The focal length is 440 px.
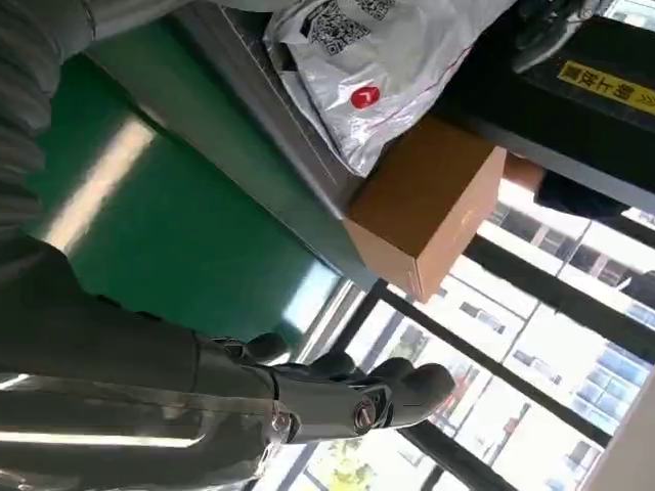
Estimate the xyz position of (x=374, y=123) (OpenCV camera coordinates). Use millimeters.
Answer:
(33, -88, 318)

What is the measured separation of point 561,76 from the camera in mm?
410

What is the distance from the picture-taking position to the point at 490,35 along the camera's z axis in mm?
442

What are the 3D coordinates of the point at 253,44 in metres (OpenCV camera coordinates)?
(-0.044, -0.120, 0.265)

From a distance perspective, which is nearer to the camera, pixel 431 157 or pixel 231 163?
pixel 231 163

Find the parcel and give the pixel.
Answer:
(386, 61)

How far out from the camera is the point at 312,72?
10.77 inches

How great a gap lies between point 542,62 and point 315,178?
247 millimetres

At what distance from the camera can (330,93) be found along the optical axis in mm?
286

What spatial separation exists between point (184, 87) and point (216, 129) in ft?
0.145

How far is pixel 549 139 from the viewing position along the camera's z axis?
39.9 centimetres

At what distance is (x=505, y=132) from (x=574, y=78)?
78 mm

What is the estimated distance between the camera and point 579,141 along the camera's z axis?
15.33 inches

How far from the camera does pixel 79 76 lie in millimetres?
244

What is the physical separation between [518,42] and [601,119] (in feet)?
0.357

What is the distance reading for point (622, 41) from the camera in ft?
1.311
